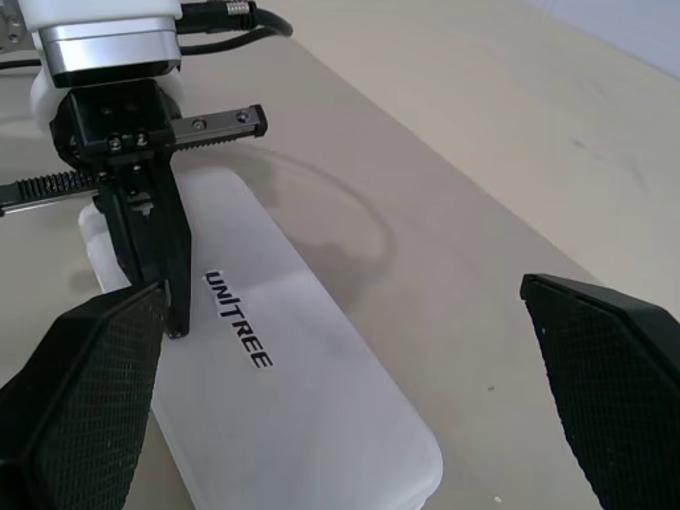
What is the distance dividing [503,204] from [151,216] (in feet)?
0.777

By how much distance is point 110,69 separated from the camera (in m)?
0.163

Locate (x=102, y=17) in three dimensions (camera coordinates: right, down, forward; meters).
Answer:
(-0.072, -0.073, 0.154)

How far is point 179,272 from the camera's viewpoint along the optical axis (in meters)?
0.203

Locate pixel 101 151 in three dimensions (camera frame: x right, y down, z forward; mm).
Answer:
(-89, -38, 189)

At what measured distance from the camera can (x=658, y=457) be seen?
0.067 m

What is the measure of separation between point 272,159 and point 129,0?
18.1 centimetres

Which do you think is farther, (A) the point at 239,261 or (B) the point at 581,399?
(A) the point at 239,261

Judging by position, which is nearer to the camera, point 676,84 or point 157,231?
point 157,231

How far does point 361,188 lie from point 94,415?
0.277 m

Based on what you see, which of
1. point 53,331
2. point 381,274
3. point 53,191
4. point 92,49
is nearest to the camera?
point 53,331

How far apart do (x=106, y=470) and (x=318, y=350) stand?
0.485 feet

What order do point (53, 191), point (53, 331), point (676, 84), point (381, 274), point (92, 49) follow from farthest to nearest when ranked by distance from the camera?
point (676, 84) > point (381, 274) > point (53, 191) > point (92, 49) > point (53, 331)

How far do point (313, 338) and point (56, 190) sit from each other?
124 mm

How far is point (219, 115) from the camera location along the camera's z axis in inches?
9.17

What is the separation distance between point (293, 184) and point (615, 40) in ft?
1.534

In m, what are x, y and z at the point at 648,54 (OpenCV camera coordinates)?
(0.326, -0.212, 0.571)

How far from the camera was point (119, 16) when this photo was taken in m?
0.156

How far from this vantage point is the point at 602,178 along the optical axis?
0.404m

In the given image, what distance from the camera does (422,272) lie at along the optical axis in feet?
0.955

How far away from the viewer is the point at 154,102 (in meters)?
0.198

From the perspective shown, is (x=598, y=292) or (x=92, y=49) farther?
(x=92, y=49)

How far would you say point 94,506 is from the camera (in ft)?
0.215
